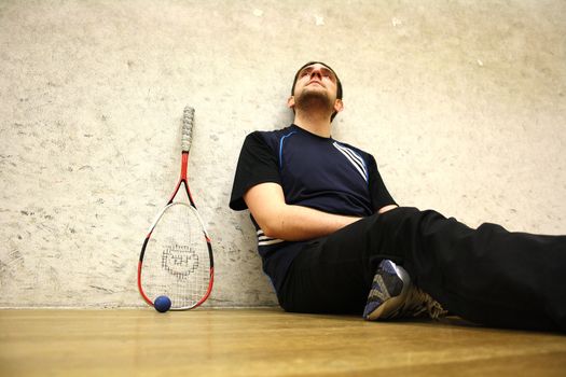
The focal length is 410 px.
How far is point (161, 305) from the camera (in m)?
1.413
